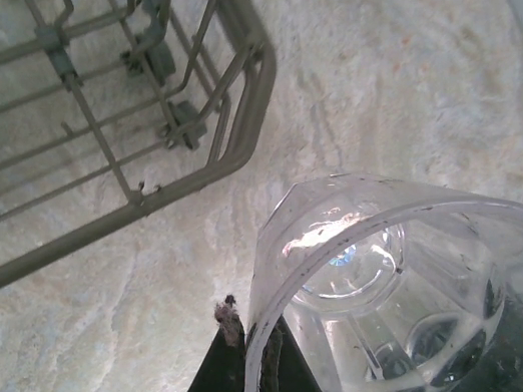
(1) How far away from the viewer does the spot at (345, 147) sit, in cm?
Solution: I'd say 31.6 centimeters.
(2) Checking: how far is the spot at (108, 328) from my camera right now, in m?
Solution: Close to 0.254 meters.
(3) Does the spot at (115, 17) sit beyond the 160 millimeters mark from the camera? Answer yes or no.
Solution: yes
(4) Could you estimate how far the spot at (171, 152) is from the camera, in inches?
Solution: 10.8 inches or so.
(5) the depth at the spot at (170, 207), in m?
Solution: It's roughly 0.272 meters from the lens.
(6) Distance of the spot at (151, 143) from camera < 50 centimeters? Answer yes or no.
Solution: yes
